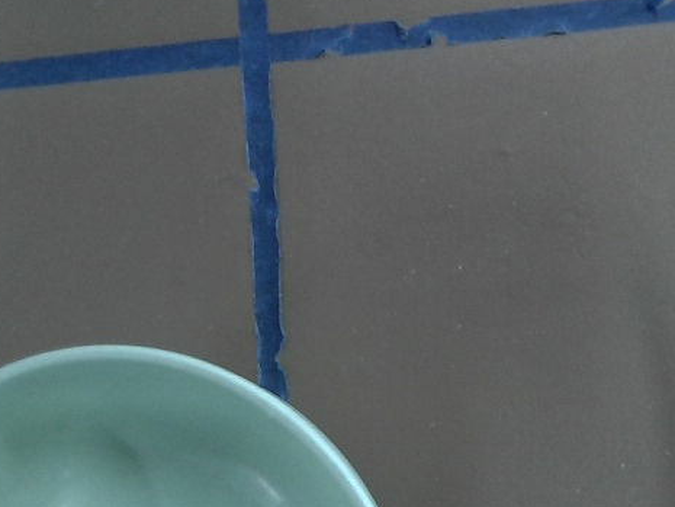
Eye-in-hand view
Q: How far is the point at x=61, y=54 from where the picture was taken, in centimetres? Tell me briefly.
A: Relative to the camera, the point at x=61, y=54 sits at a depth of 23.8 centimetres.
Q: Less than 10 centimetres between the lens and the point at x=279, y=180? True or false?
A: False.
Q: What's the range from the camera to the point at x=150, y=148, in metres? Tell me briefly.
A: The point at x=150, y=148 lies at roughly 0.232 metres from the camera.
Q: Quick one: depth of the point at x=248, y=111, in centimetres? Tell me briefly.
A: Seen from the camera, the point at x=248, y=111 lies at a depth of 22.9 centimetres.
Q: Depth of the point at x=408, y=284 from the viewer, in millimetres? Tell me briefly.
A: The camera sees the point at x=408, y=284 at a depth of 218 millimetres.
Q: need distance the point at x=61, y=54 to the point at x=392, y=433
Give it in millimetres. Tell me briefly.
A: The distance separating the point at x=61, y=54 and the point at x=392, y=433 is roughly 173 millimetres.
